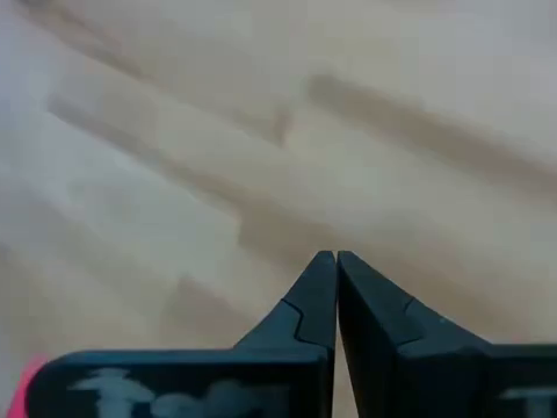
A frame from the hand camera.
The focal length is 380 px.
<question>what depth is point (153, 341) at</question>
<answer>Roughly 221 mm from the viewpoint.</answer>
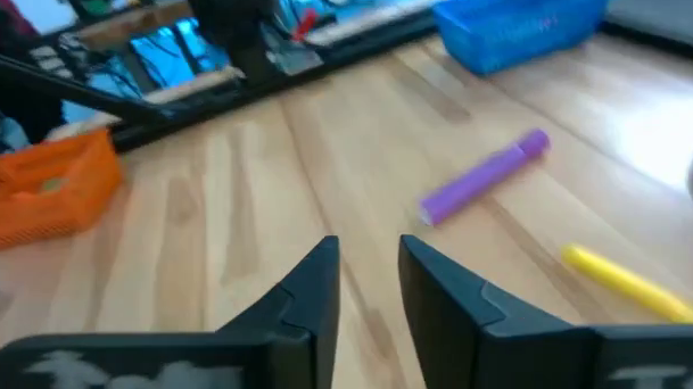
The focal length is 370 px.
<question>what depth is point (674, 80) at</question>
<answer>Roughly 317 mm from the viewpoint.</answer>
